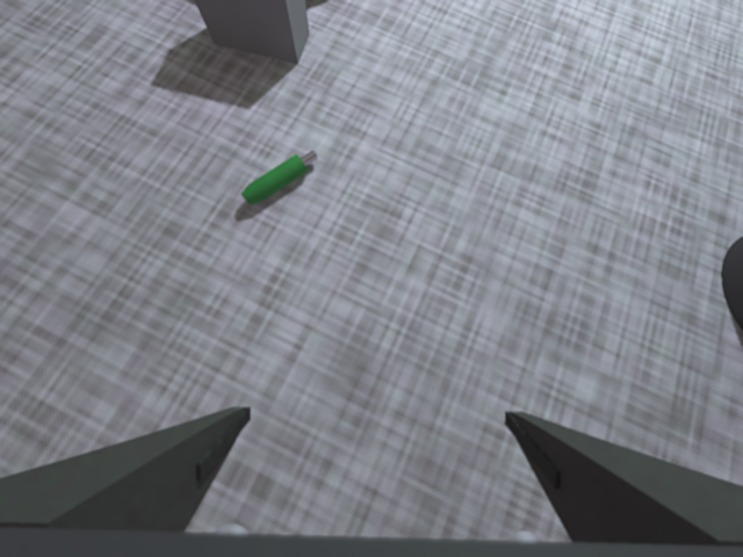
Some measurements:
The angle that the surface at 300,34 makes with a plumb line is 0 deg.
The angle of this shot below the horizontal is 75 deg.
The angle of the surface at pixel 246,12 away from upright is 0 deg.
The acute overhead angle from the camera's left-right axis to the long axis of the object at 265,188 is 39 deg.
